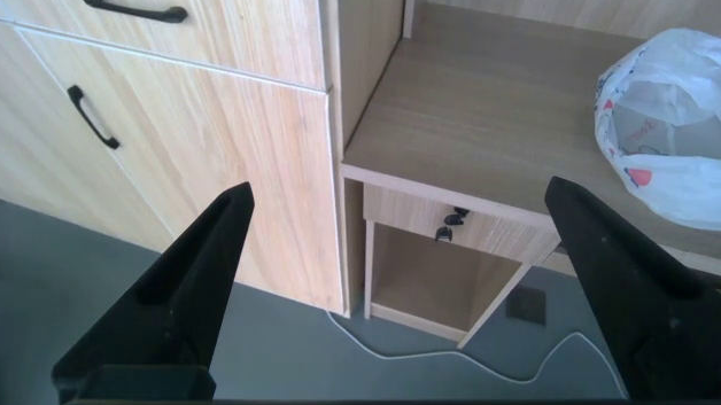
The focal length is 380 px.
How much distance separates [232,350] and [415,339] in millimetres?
508

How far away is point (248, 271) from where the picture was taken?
0.959 m

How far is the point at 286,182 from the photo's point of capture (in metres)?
0.603

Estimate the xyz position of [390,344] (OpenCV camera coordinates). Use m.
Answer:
(0.088, 0.401, 1.061)

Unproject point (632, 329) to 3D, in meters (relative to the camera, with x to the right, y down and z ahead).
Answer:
(0.064, 0.030, 0.088)

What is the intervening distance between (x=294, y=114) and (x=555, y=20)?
0.571 m

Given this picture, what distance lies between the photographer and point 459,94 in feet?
2.007

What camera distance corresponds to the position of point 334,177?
553 millimetres

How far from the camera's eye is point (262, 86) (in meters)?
0.459

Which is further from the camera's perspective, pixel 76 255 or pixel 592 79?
pixel 76 255

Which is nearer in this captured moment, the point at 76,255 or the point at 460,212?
the point at 460,212

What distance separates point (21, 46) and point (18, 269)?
920mm

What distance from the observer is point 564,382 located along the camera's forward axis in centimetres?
102.2

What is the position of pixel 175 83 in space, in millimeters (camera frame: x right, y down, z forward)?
(-241, -156, 502)

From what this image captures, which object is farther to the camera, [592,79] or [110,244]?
[110,244]

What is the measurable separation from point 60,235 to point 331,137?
1192mm

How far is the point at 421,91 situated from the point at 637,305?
1.862ft

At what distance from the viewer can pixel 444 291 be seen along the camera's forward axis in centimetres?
100.5

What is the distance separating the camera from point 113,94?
56.4cm

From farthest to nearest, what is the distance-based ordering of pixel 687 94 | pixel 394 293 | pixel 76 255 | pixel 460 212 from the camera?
pixel 76 255 > pixel 394 293 > pixel 687 94 > pixel 460 212

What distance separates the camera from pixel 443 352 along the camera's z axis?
1056 mm

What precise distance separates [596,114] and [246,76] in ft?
1.544

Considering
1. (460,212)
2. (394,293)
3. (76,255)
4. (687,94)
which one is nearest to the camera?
(460,212)
